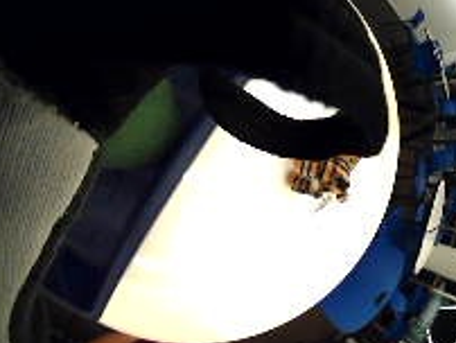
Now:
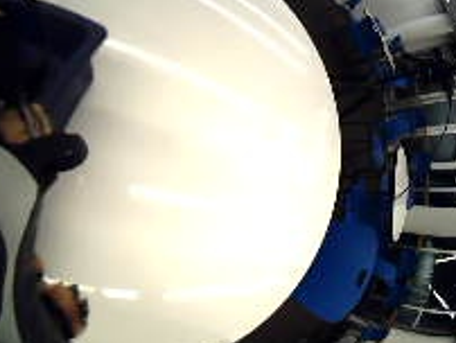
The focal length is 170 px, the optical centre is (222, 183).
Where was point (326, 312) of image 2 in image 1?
[341, 324]
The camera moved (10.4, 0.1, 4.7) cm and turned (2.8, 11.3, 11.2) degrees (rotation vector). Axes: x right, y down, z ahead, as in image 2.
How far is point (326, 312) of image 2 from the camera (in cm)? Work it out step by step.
Match in image 1: (341, 324)
Lens distortion: too large to triangulate
Estimated depth ≈ 50.2 cm
